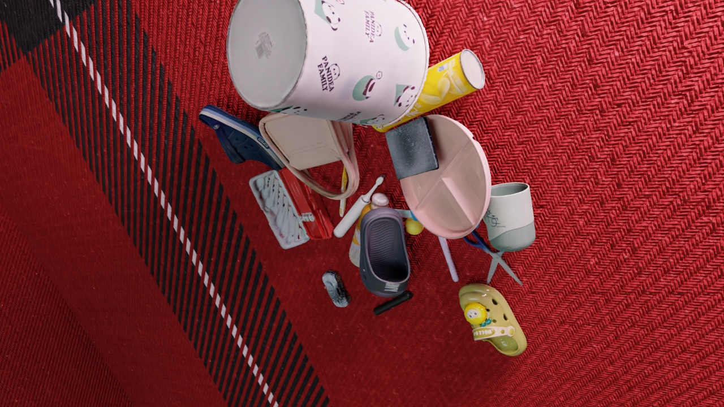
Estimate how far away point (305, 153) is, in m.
1.042
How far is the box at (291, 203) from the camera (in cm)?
123.7
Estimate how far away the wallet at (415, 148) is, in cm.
96.7
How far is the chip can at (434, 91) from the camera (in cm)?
90.8
